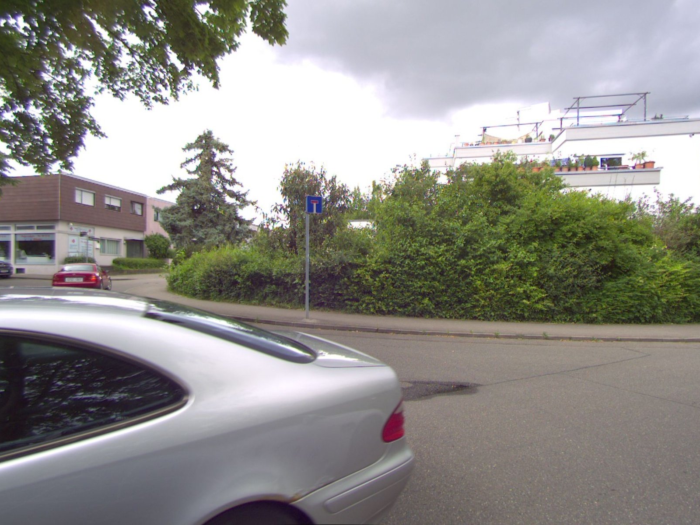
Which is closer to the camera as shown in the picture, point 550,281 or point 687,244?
point 550,281

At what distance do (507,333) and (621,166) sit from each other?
553 inches

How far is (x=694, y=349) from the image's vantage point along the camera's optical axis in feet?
27.2

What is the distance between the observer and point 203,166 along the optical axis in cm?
2229

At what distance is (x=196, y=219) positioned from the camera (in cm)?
2196

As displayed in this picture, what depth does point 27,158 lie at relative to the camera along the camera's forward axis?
33.0 ft

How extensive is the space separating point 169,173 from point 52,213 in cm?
1372

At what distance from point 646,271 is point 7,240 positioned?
42.9 meters

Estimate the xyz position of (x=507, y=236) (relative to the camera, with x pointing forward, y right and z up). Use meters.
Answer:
(11.92, 4.27, 0.67)

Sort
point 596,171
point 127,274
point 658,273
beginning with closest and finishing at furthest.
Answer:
point 658,273 → point 596,171 → point 127,274

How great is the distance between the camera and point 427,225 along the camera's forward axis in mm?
11536

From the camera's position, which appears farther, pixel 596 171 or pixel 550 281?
pixel 596 171

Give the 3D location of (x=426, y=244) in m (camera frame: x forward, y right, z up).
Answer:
(11.60, 2.04, 0.46)

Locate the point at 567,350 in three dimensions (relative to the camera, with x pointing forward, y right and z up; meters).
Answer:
(7.88, 3.88, -1.52)

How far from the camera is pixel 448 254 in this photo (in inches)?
450

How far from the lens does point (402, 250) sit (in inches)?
454

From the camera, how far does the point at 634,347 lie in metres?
8.29

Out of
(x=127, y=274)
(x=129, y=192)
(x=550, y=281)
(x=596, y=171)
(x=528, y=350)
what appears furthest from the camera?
(x=129, y=192)

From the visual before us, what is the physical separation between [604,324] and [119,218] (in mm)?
36431

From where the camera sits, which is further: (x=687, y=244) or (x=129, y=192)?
(x=129, y=192)

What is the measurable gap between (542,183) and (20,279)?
26.4 m

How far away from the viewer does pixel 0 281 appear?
873 inches

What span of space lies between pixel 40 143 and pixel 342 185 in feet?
28.3
